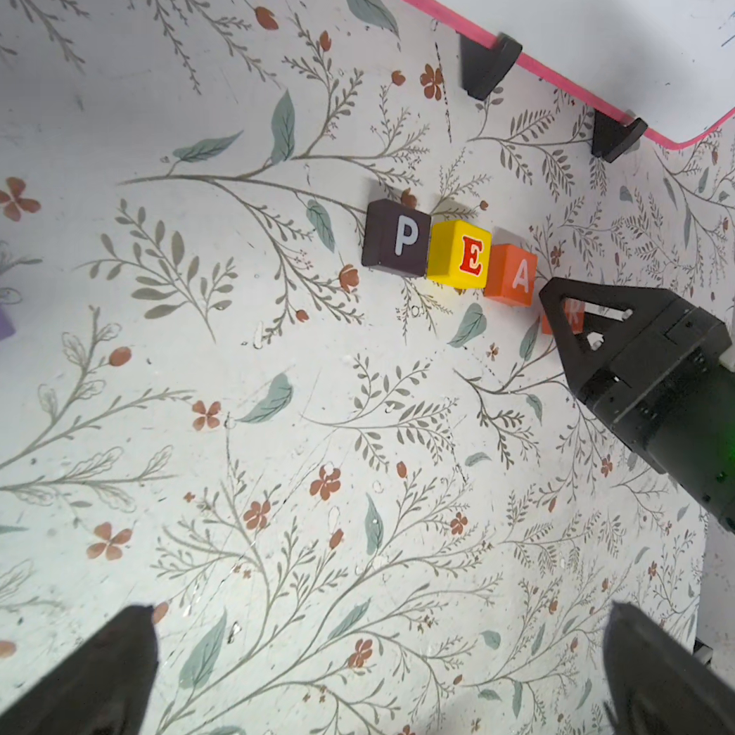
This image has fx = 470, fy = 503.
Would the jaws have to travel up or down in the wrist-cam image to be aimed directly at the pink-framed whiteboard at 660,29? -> up
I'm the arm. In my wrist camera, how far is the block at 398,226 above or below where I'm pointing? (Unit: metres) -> 0.040 metres up
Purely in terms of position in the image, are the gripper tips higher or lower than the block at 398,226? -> lower
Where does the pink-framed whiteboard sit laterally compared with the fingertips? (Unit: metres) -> 0.153 metres to the right
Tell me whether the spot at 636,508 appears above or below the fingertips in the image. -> above
